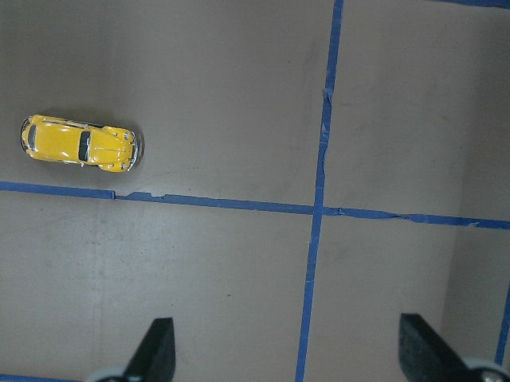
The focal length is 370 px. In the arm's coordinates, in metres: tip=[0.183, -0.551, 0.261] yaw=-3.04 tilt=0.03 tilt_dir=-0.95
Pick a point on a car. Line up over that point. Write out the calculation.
Car: at (50, 138)
Where the gripper would land: (271, 226)
Gap right in the picture: about -0.225 m
Gap up in the picture: about 0.101 m
Picture right, in the arm's axes = (cos(yaw), sin(yaw)) = (cos(-3.04), sin(-3.04)) = (-0.995, -0.101)
Picture up, in the arm's axes = (-sin(yaw), cos(yaw)) = (0.101, -0.995)
Move = gap right * picture right + gap up * picture up = -0.225 * (-0.995, -0.101) + 0.101 * (0.101, -0.995) = (0.234, -0.078) m
Target = tip + move = (0.183, -0.551) + (0.234, -0.078) = (0.417, -0.629) m
Length of the move = sqrt(0.234^2 + (-0.078)^2) = 0.247 m
Lined up before the move (within 0.02 m)? 0.247 >= 0.02, so no
